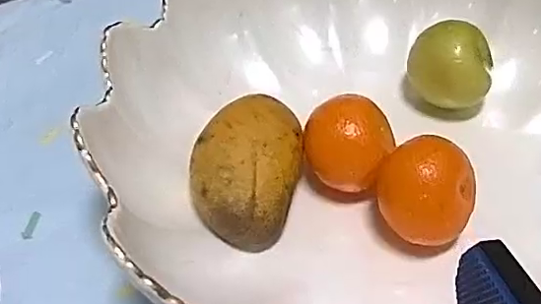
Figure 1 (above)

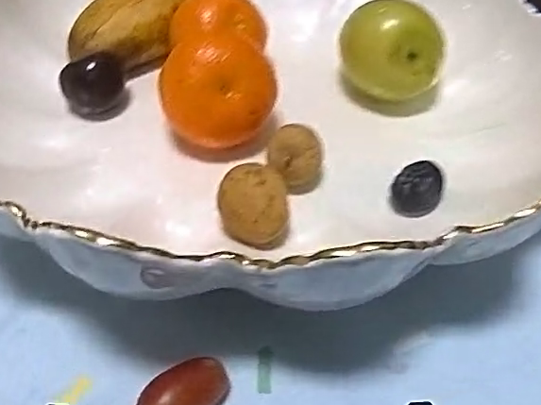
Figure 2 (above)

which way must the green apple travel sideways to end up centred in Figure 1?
Left.
